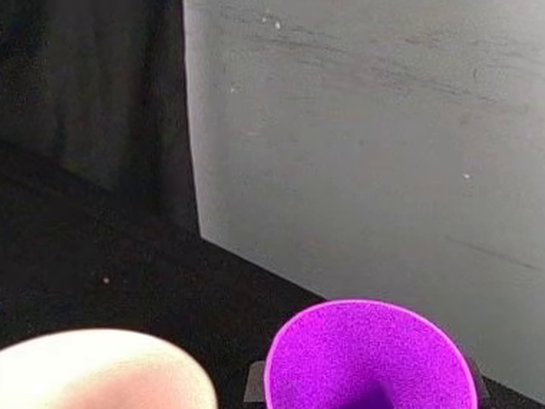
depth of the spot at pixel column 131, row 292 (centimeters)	50.7
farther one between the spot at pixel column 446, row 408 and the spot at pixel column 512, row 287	spot at pixel column 512, row 287
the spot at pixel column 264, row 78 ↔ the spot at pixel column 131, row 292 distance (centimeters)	46.9
